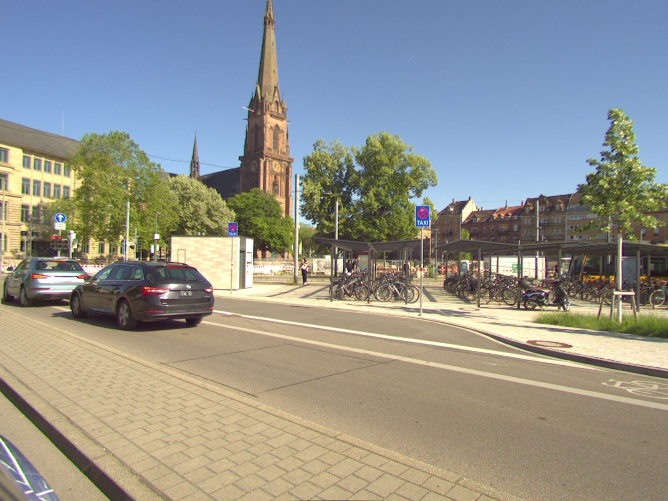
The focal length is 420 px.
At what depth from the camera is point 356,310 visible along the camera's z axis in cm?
1378

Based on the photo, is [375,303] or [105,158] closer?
[375,303]

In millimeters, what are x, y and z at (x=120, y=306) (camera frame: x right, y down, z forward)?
(-4558, 1166, 8998)

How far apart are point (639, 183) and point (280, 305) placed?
1161cm

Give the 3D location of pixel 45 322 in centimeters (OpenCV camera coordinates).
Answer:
(-689, 166, 1008)

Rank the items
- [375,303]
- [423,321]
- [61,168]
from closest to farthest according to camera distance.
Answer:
[423,321] → [375,303] → [61,168]

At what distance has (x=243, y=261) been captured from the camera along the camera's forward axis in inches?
929

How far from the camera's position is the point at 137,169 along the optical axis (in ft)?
210

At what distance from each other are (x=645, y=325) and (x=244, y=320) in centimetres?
1011

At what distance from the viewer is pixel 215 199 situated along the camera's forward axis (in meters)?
76.9

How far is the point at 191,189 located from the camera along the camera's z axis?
73059 mm

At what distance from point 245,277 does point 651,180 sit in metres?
18.8

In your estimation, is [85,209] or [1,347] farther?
[85,209]

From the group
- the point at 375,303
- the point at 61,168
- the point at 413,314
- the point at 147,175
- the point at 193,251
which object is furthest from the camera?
the point at 61,168

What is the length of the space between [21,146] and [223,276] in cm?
6710

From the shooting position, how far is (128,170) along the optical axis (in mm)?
62277

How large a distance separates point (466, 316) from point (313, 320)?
5.01 m

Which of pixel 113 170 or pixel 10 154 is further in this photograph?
pixel 10 154

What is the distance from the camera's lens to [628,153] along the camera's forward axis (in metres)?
11.0

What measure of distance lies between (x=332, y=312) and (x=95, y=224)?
189 feet

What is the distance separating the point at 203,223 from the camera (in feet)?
237

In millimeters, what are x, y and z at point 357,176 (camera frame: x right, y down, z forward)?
(3701, -11371, 65890)

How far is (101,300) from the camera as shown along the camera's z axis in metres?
9.85
